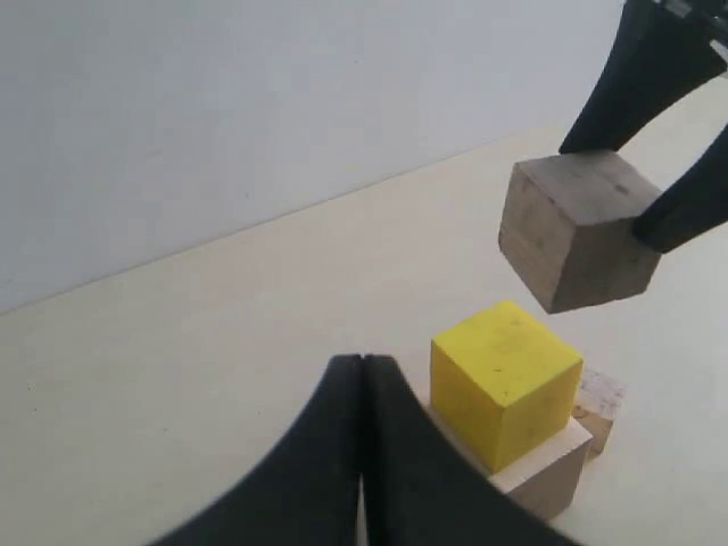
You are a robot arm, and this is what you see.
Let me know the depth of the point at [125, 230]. 59.8 cm
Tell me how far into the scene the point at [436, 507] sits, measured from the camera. 6.6 cm
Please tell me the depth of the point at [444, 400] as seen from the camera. 34.2 cm
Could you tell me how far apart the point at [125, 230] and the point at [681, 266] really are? 57.4 cm
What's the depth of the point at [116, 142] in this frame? 54.6 cm
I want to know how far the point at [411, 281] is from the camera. 57.6 cm
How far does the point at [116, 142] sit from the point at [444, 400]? 40.3 cm
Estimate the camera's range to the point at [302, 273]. 59.8 cm
